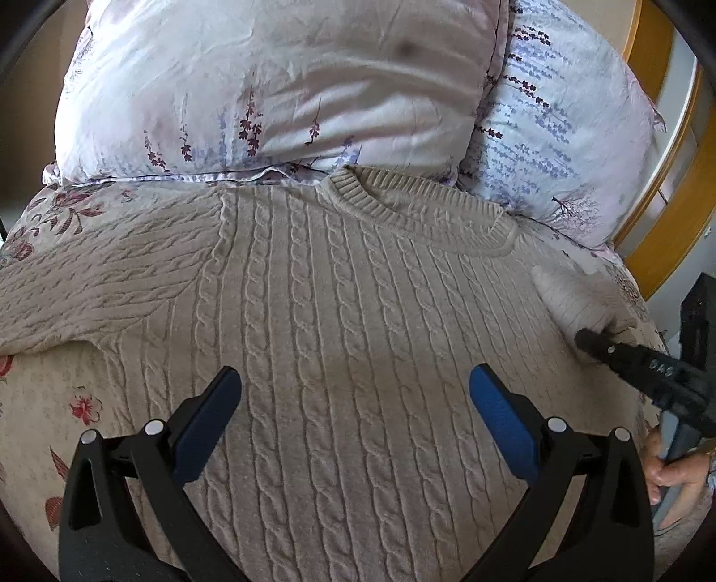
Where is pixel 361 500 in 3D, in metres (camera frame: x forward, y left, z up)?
(0.102, -0.002, -0.097)

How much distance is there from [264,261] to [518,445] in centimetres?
17.6

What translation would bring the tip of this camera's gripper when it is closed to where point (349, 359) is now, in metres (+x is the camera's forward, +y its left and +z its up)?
(0.021, 0.004, -0.003)

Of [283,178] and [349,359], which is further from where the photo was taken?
[283,178]

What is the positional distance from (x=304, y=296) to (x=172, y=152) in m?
0.191

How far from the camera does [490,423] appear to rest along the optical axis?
85 mm

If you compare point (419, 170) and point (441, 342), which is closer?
point (441, 342)

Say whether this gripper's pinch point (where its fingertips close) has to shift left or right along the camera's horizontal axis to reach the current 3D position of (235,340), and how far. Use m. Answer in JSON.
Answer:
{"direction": "left", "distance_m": 0.066}

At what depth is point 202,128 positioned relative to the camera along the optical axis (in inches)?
6.97

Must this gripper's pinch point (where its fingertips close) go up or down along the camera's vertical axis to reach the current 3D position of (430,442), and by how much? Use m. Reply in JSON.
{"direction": "down", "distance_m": 0.045}

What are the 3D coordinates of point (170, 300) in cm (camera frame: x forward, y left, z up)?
(14.1, 11.4, -0.5)

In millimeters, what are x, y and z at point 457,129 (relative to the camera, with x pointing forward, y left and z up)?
(241, -107, 174)

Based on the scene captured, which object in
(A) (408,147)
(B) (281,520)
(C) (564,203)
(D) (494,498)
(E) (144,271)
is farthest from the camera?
(C) (564,203)

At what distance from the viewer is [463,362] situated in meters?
0.165

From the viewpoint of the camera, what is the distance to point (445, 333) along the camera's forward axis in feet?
0.583

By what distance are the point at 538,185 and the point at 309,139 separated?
30.0 centimetres

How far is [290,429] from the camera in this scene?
0.118 metres

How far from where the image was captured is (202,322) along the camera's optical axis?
14.0cm

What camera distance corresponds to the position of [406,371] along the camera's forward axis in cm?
15.3

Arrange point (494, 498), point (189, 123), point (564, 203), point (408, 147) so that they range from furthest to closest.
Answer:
point (564, 203) → point (408, 147) → point (189, 123) → point (494, 498)

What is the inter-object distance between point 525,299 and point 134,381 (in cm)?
30.2

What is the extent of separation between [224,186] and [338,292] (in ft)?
0.537

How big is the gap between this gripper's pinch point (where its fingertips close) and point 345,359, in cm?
2.0

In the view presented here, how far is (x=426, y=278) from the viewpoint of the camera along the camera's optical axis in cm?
20.9

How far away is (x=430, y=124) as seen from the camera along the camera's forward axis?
22.3 cm

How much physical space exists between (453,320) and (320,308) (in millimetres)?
93
